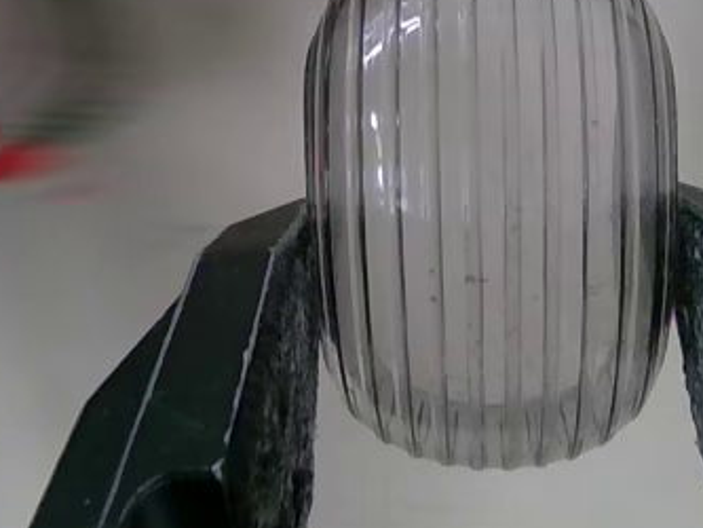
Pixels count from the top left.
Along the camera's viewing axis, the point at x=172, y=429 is 6.4 cm out.
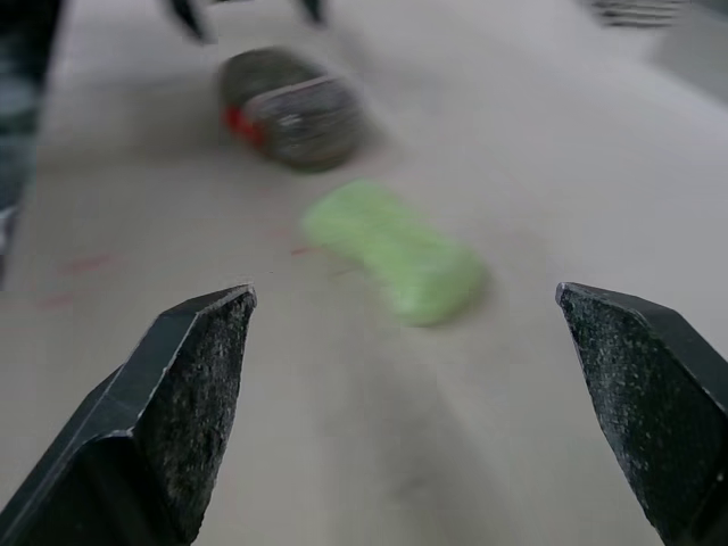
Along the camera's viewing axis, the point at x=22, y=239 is 22.7 cm out.
